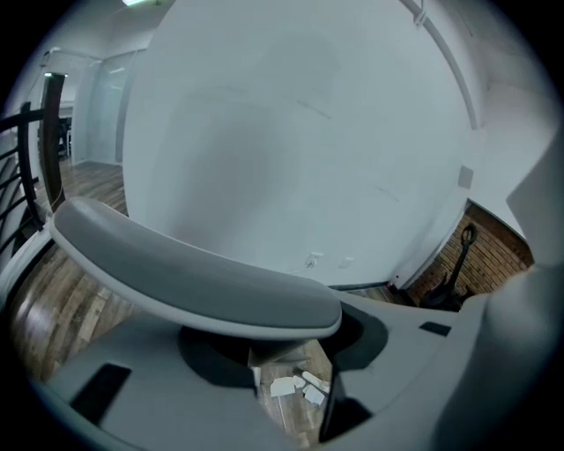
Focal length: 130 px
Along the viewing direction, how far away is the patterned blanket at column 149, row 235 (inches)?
I don't see any patterned blanket in this image.
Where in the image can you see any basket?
This photo doesn't show any basket.
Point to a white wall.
column 291, row 132
